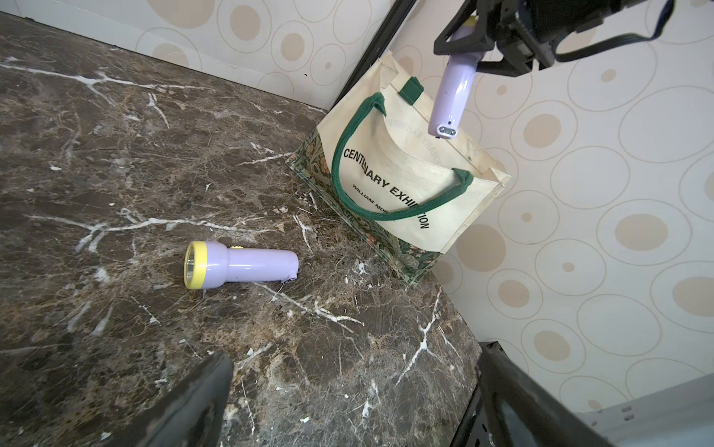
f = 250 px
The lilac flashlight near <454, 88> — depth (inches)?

About 11.2 inches

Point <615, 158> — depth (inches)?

About 16.7 inches

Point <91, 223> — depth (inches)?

About 9.5 inches

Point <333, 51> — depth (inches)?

About 25.0 inches

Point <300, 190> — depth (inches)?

About 18.0 inches

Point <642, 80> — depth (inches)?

About 15.6 inches

